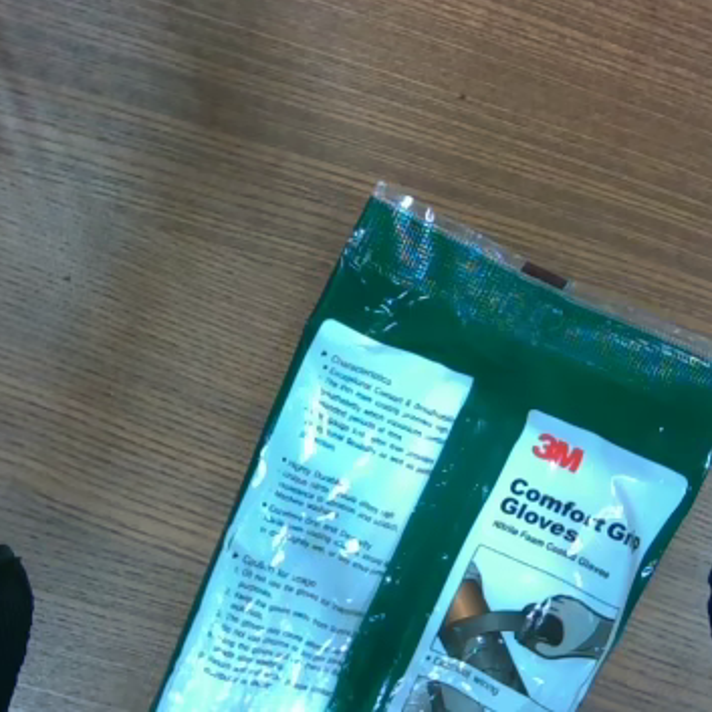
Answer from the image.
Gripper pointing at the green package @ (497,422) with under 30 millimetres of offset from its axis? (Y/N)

N

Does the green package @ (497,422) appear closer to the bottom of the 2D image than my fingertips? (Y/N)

N

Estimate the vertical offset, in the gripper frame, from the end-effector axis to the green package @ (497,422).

down by 40 millimetres

